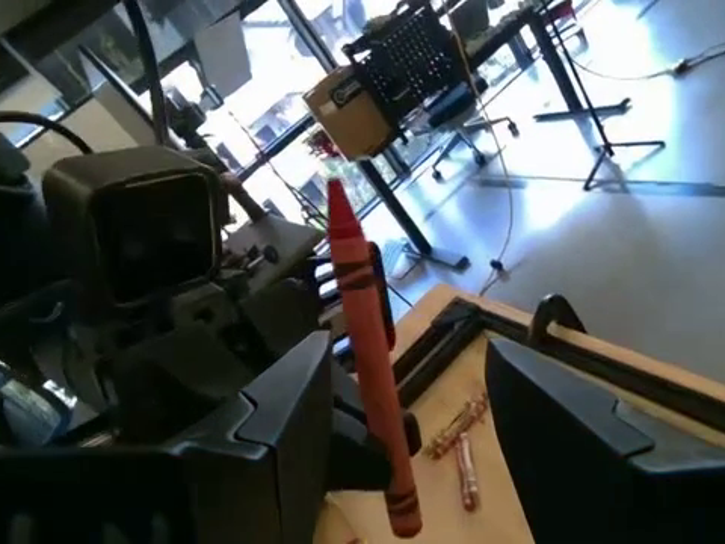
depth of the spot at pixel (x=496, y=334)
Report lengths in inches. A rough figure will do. 27 in
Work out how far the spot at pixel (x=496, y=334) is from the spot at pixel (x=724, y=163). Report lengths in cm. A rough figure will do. 187 cm
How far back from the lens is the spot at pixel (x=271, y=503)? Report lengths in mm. 61 mm
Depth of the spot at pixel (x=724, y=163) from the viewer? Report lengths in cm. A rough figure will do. 194 cm
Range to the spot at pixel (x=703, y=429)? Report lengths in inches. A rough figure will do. 17 in
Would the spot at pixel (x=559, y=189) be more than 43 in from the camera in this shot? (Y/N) Y
